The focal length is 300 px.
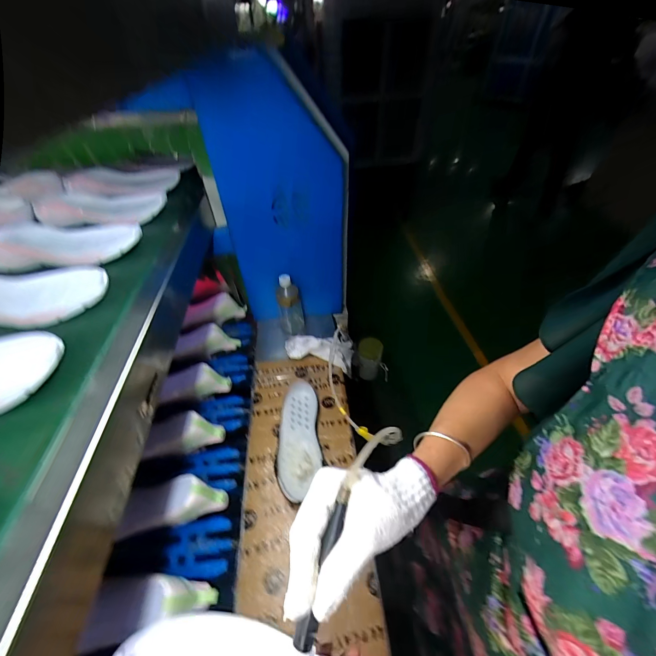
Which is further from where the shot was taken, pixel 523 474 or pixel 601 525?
pixel 523 474

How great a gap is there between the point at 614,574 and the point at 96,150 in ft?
3.05

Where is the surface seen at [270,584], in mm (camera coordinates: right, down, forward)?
(-94, 419, 496)

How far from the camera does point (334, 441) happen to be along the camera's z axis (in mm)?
668

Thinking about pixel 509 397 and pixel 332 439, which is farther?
pixel 332 439

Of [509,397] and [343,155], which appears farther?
[343,155]

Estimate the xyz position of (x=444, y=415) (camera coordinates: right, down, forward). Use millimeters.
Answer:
(137, 103, 357)

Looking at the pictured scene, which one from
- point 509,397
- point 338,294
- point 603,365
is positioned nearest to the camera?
point 603,365

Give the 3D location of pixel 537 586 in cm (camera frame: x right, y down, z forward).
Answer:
(14.9, 18.4, 21.6)

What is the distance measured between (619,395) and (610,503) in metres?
0.07

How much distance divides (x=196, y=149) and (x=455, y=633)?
96.5 cm

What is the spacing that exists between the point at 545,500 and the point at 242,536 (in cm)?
51.2

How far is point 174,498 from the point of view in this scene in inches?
21.58

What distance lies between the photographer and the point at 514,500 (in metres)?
0.27

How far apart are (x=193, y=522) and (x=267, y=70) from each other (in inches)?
32.32

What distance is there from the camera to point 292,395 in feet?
2.38

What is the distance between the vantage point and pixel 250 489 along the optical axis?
0.60m

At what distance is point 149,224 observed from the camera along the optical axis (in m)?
0.60

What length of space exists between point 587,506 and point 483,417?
168 millimetres

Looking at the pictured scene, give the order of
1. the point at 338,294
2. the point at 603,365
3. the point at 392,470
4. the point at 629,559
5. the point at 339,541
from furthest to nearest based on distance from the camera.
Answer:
the point at 338,294 → the point at 392,470 → the point at 339,541 → the point at 603,365 → the point at 629,559

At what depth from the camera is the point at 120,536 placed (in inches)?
21.35

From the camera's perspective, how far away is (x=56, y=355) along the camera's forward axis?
337 millimetres

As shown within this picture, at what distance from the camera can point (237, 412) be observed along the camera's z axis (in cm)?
75.9
